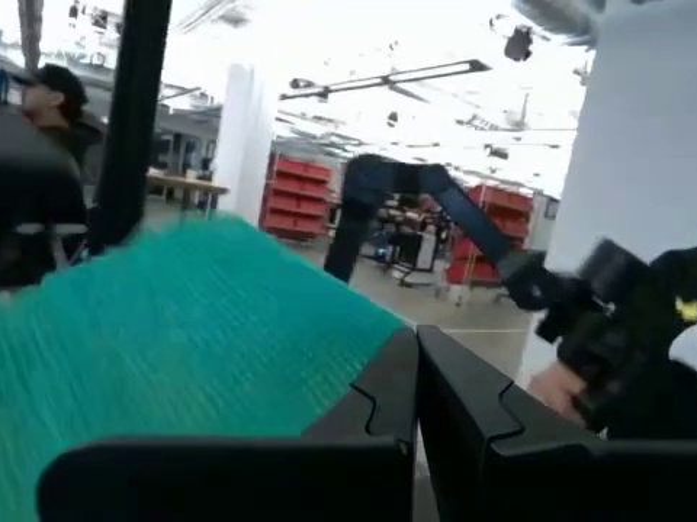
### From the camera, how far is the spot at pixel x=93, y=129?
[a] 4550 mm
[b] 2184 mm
b

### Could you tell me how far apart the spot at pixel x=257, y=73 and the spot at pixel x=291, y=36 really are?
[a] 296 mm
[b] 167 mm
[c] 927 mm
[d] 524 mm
d

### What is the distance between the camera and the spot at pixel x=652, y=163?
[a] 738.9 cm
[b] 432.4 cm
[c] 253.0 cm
c

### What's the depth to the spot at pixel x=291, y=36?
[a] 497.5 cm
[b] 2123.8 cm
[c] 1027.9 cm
a

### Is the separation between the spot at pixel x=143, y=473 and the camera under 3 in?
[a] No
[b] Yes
b

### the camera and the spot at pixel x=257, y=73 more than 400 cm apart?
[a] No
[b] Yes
b

